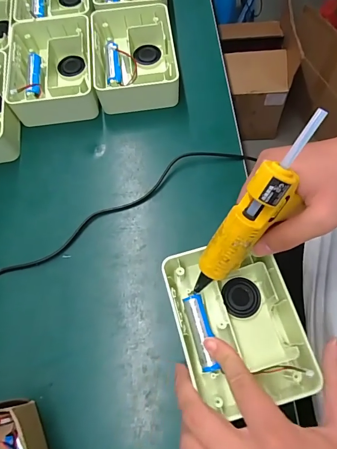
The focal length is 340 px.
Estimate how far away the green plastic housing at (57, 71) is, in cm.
45.8
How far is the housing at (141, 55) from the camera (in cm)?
46.2
